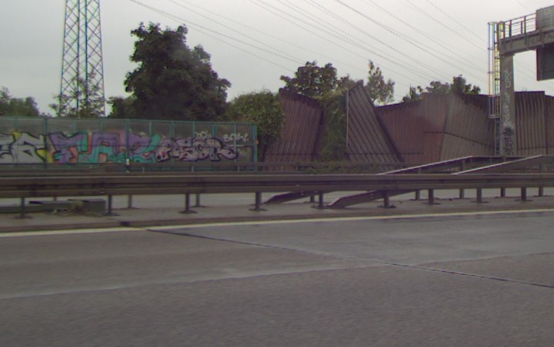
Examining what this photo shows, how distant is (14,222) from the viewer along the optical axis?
10673 mm

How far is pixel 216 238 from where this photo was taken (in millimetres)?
9289

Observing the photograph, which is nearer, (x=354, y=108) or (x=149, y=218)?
(x=149, y=218)

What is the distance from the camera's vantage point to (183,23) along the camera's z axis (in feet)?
124

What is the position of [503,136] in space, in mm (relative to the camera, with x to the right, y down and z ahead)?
(13945, -2175, 39905)

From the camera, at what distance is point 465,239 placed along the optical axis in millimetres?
9045

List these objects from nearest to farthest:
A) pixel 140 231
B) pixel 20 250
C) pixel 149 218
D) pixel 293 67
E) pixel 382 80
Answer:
pixel 20 250 < pixel 140 231 < pixel 149 218 < pixel 293 67 < pixel 382 80

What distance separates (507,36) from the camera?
38900 mm

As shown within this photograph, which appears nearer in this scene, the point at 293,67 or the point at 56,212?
the point at 56,212

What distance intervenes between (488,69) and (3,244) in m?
35.1

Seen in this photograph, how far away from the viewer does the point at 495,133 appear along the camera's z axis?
39.8 meters

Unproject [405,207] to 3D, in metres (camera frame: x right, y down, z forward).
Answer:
(2.57, 0.65, 13.20)

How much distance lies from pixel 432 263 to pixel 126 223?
5.18 m

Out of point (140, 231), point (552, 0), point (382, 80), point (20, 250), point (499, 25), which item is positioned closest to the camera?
point (20, 250)

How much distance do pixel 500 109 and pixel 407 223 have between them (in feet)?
103

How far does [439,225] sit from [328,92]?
25.8 metres

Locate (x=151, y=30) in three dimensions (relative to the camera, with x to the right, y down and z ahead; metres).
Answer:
(-6.64, -7.41, 36.95)

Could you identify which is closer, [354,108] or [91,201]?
[91,201]

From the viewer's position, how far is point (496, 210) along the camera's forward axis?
516 inches

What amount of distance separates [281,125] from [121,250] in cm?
2808

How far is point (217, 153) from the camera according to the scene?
33.5 m

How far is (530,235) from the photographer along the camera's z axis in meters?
9.63

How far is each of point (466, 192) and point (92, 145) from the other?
19.6 meters
